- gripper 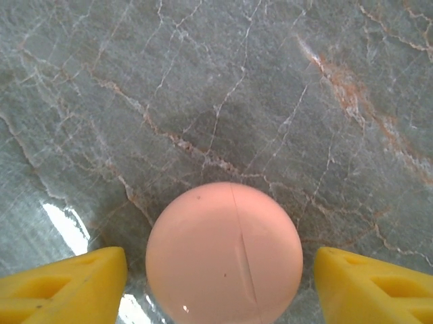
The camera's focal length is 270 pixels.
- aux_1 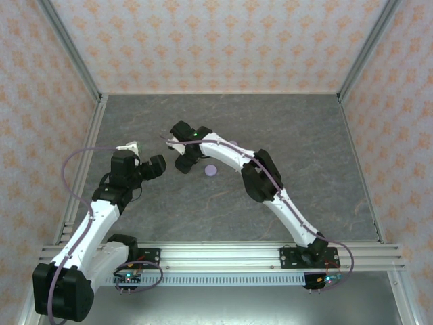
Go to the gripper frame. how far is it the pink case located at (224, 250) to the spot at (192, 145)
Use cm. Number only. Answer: 3.7
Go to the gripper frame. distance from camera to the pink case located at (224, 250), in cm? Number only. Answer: 7.6
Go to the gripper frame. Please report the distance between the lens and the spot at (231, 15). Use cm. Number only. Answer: 8.9
